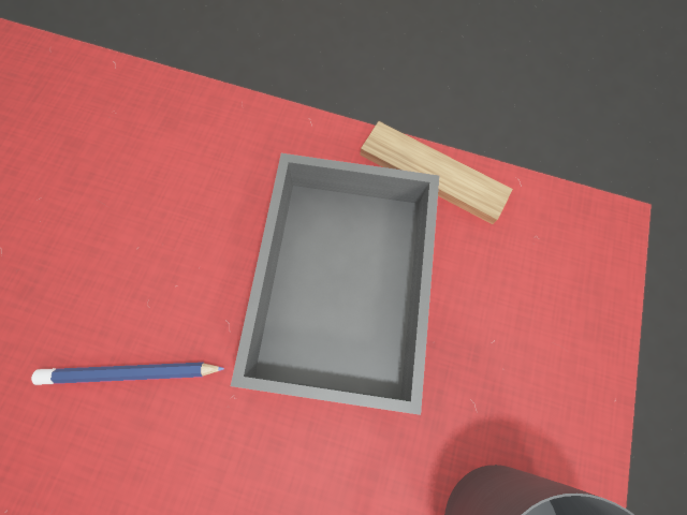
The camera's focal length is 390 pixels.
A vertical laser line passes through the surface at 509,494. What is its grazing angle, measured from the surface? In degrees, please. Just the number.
4
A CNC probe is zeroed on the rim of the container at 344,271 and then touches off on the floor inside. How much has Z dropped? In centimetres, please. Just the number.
3.7
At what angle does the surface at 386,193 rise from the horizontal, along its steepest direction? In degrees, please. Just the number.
89
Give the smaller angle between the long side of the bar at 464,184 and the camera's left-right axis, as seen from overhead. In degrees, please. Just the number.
30
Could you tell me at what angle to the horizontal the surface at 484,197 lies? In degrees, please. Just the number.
0
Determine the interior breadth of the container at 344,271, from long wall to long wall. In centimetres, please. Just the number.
10.7
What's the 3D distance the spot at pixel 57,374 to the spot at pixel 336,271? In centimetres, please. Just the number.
21.2
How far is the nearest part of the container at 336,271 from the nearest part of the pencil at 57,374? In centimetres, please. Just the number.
1.7
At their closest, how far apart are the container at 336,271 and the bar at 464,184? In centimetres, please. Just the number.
1.0
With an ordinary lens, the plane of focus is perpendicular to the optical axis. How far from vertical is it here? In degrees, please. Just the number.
73
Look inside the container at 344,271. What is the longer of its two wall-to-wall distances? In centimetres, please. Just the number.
15.5
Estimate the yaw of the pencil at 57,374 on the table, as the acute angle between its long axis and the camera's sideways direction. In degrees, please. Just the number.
3
